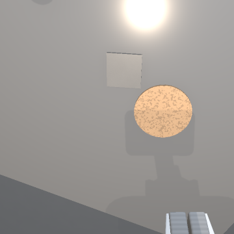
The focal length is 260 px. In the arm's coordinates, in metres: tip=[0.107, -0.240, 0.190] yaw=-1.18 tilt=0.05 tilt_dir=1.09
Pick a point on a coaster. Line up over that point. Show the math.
Coaster: at (162, 110)
Going straight down, the gripper lands at: (164, 60)
Error right in the image ≈ -0.001 m
Error up in the image ≈ -0.075 m
Image right, in the arm's axes = (cos(yaw), sin(yaw)) = (cos(-1.18), sin(-1.18)) = (0.381, -0.925)
Image up, in the arm's axes = (-sin(yaw), cos(yaw)) = (0.925, 0.381)
Move = error right × image right + error up × image up = -0.001 × (0.381, -0.925) + (-0.075) × (0.925, 0.381) = (-0.070, -0.028) m
New position = tip + move = (0.107, -0.240) + (-0.070, -0.028) = (0.037, -0.268) m
Distance to move = √((-0.070)² + (-0.028)²) = 0.075 m
Lined up already (within 0.02 m)? 0.075 ≥ 0.02, so no
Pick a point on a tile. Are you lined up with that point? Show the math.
Tile: at (123, 69)
Going straight down, the gripper lands at: (164, 60)
Error right in the image ≈ -0.057 m
Error up in the image ≈ -0.012 m
Image right, in the arm's axes = (cos(yaw), sin(yaw)) = (cos(-1.18), sin(-1.18)) = (0.381, -0.925)
Image up, in the arm's axes = (-sin(yaw), cos(yaw)) = (0.925, 0.381)
Move = error right × image right + error up × image up = -0.057 × (0.381, -0.925) + (-0.012) × (0.925, 0.381) = (-0.033, 0.048) m
New position = tip + move = (0.107, -0.240) + (-0.033, 0.048) = (0.074, -0.192) m
Distance to move = √((-0.033)² + 0.048²) = 0.058 m
Lined up (within 0.02 m)? 0.058 ≥ 0.02, so no
